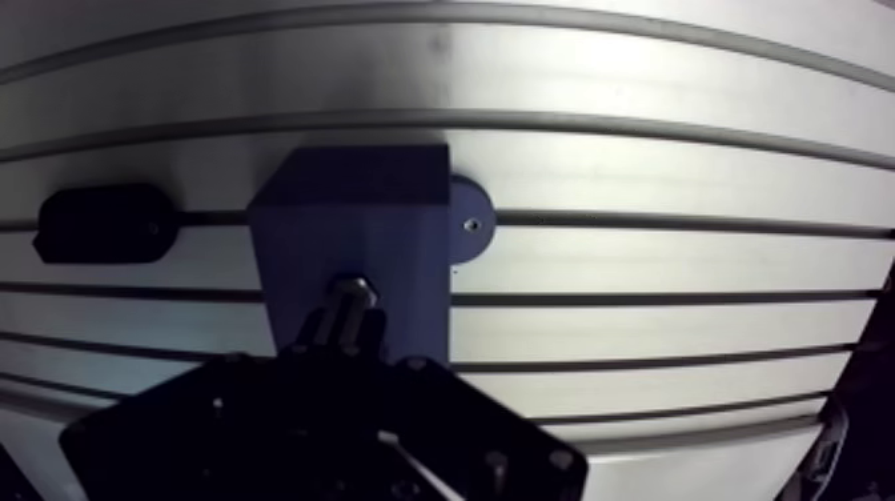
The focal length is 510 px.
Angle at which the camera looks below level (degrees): 61°
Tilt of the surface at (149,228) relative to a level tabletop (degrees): 9°
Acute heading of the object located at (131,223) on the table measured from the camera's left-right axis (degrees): 2°
